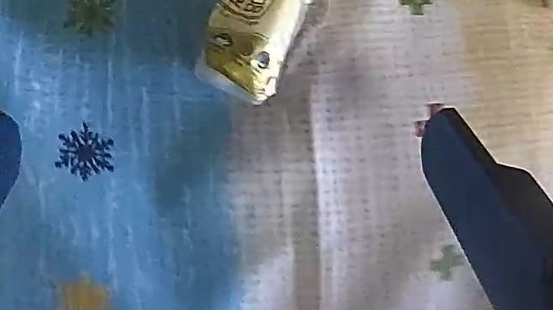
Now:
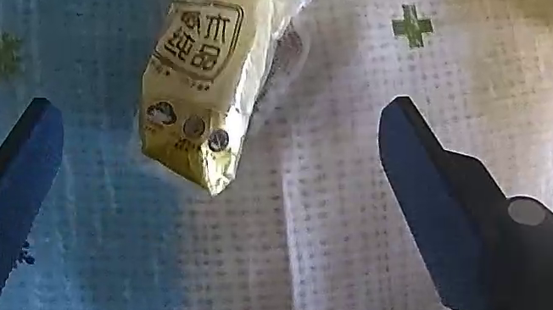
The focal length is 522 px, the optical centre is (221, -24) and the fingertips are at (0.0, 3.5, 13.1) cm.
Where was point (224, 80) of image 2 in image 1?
[268, 18]
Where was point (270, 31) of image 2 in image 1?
out of view
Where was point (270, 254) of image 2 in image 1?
[301, 166]
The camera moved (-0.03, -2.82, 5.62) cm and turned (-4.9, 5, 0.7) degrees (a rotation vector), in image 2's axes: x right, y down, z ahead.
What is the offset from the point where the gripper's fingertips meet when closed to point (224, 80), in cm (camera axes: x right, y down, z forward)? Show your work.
Same point in image 1: (268, 18)
Lens distortion: small
Corrected for the turn = (268, 18) rotated by (4.9, -5, -0.7) degrees = (222, -27)
Disparity in y = -27 - 80 = -107 px
Pixels from centre = -27 - (-24) = -3 px
Depth = (focal length * move down - pixels from centre * move ahead) / disparity = (522 * (-2.82) - (-3) * 5.62) / (-107) = (-1472.04 - (-16.86)) / (-107) = -1455.18 / (-107) = 13.6 cm
Right of the camera = (x - centre x) * depth / focal length = (224 - 221) * 13.6 / 522 = 0.1 cm
Down from the camera = (y - centre y) * depth / focal length = (80 - (-24)) * 13.6 / 522 = 2.7 cm
Offset = (right, down, depth) - fingertips = (0.1, 2.7, 13.6) - (0.0, 3.5, 13.1) = (0.1, -0.8, 0.5) cm
Between the fingers? maybe
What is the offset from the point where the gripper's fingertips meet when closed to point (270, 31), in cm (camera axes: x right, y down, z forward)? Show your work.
Same point in image 1: out of view, so can't triangulate
Estimated depth: about 14.9 cm
Right of the camera = (x - centre x) * depth / focal length = (270 - 221) * 14.9 / 522 = 1.4 cm
Down from the camera = (y - centre y) * depth / focal length = (31 - (-24)) * 14.9 / 522 = 1.6 cm
Offset = (right, down, depth) - fingertips = (1.4, 1.6, 14.9) - (0.0, 3.5, 13.1) = (1.4, -1.9, 1.8) cm
Between the fingers? no
